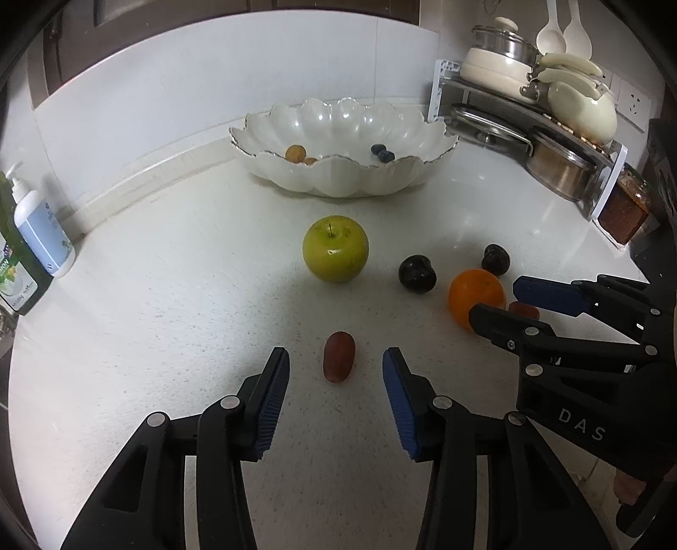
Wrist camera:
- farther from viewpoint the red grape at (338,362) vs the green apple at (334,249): green apple
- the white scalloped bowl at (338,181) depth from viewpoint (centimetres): 21.7
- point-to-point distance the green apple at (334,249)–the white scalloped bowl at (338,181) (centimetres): 8.2
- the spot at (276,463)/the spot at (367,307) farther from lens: spot at (367,307)
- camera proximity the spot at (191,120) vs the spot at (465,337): spot at (465,337)
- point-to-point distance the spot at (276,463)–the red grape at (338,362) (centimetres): 7.2
